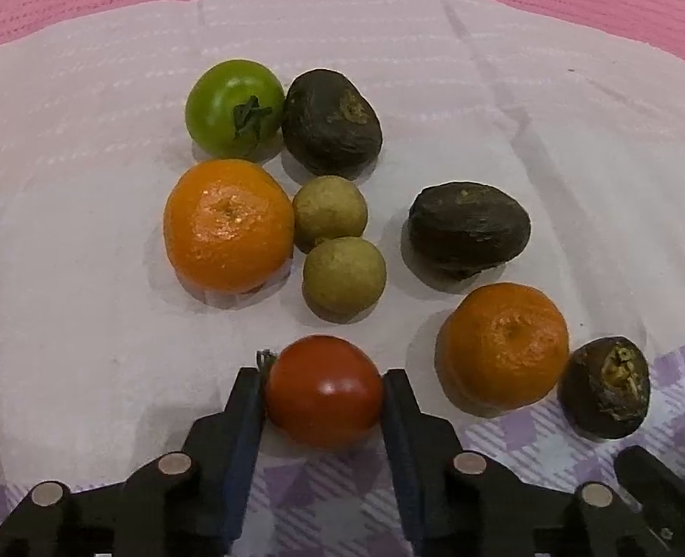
Next: depth of the spot at (x=152, y=246) minus depth of the spot at (x=108, y=445). I need it in cm.
2.9
Next: depth of the spot at (x=116, y=337) minus depth of the spot at (x=419, y=419). I need it in cm.
3.0
Next: depth of the spot at (x=610, y=24) minus depth of the spot at (x=492, y=418). I need it in cm.
14.3
Depth to the spot at (x=355, y=293), please. I need it in cm.
12.7
